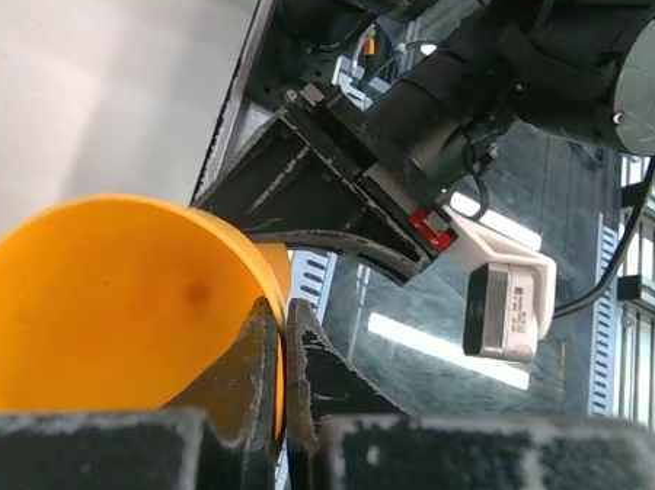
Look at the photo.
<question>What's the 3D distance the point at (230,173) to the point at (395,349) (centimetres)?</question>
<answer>approx 26.9 centimetres</answer>
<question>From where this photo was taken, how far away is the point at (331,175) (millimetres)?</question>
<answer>I'd say 264 millimetres.</answer>
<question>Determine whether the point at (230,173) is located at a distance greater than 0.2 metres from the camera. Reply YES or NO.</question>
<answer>YES</answer>
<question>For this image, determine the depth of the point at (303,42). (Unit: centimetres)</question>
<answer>It's roughly 48.3 centimetres from the lens.</answer>
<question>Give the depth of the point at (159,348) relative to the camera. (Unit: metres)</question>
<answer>About 0.173 metres.</answer>
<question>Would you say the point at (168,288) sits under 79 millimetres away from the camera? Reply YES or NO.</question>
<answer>NO</answer>
